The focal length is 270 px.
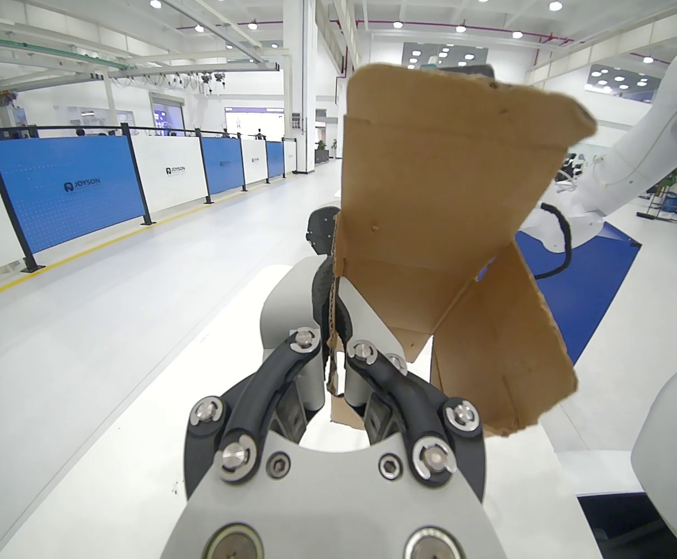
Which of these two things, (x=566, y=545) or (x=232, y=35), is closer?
(x=566, y=545)

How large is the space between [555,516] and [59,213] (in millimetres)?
3415

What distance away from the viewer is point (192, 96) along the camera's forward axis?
18.849 feet

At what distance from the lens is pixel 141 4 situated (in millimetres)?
4236

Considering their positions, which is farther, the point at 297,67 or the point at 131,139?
the point at 297,67

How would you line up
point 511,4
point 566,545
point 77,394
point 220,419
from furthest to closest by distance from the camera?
point 511,4
point 77,394
point 566,545
point 220,419

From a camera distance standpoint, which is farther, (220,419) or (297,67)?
(297,67)

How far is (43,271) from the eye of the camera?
1.97 meters

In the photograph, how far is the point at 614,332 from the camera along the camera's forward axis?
5.757ft

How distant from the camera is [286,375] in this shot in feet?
0.26

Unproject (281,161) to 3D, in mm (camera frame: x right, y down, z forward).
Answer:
(-1379, -2841, 6299)

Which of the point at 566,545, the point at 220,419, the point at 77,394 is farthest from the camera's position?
the point at 77,394

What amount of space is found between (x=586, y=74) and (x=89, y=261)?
9.22 meters

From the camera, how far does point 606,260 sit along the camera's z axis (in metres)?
0.88

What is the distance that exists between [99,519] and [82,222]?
3.18 metres

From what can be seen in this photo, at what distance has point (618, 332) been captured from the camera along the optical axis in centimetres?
175.8

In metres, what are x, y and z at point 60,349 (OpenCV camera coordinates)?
(-1.473, 0.367, 1.274)

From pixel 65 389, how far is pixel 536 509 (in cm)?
165.8

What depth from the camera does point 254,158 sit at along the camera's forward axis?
208.73 inches

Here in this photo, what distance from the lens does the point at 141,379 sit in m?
1.17

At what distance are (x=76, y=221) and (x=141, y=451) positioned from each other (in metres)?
3.09

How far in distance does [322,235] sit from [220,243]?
2825 millimetres

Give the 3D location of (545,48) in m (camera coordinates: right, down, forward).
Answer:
(4.664, -5.186, 5.491)
